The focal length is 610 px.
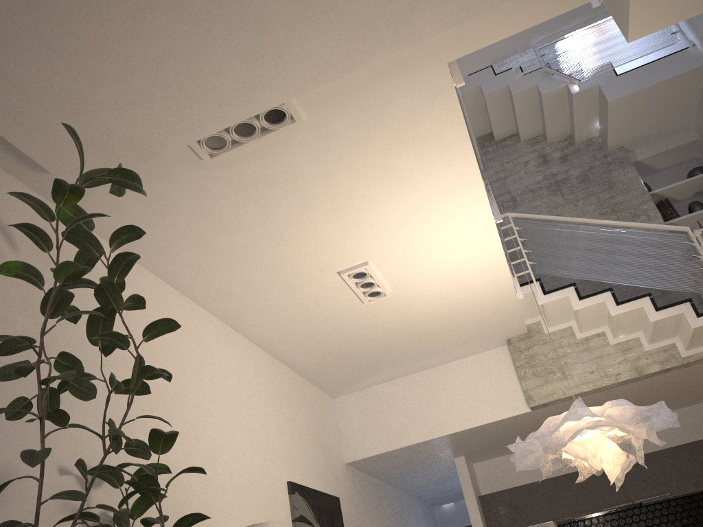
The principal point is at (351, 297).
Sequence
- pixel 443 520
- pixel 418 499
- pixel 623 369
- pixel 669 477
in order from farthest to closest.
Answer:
pixel 443 520, pixel 418 499, pixel 669 477, pixel 623 369

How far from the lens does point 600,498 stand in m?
7.47

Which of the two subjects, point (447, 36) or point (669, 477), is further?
point (669, 477)

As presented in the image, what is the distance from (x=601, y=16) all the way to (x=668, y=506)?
5936 millimetres

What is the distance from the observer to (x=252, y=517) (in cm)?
476

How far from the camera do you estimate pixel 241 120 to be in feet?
10.7

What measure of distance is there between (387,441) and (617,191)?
4014 mm

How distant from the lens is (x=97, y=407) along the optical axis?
11.5 ft

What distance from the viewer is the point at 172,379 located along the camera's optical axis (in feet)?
14.2

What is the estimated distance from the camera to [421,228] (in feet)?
15.4

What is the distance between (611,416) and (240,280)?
286cm

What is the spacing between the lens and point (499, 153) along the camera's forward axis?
7.99 m

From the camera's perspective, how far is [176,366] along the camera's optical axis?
4.44m

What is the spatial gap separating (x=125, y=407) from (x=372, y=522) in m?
4.55

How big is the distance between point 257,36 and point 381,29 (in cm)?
60

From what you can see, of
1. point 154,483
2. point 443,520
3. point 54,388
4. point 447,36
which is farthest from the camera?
point 443,520

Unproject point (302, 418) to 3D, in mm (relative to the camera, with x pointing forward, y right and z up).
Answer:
(6423, -519, -1282)

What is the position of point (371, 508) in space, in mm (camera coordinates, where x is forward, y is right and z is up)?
(7611, 254, -2646)

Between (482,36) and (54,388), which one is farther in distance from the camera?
(482,36)

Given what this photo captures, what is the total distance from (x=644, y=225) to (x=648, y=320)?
0.93 metres

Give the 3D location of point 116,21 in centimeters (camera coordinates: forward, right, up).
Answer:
(265, -103, 120)

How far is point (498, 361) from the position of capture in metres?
7.05

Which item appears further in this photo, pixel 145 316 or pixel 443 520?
pixel 443 520
